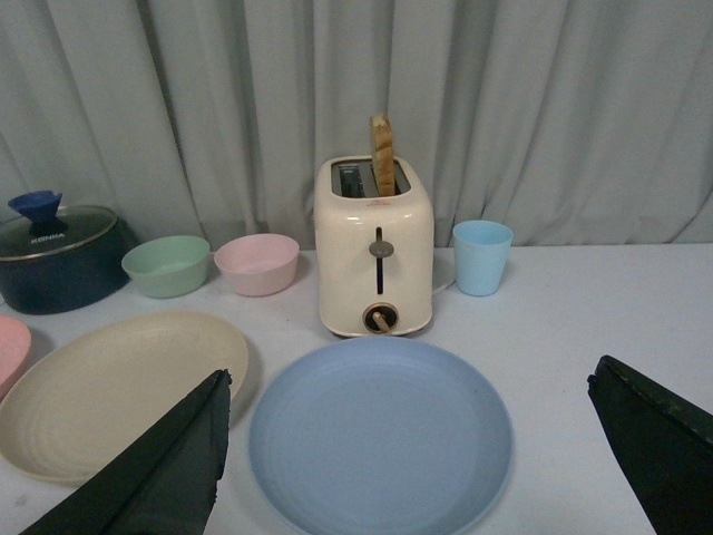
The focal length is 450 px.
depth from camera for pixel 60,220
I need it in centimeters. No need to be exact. Approx. 61 cm
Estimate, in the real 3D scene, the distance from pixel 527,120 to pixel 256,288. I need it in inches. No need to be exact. Approx. 17 in
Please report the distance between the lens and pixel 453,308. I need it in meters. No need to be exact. Approx. 0.58 m
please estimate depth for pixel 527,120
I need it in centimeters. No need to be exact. Approx. 59 cm
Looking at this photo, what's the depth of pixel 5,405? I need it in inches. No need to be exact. Approx. 16 in
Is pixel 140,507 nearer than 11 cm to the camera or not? Yes
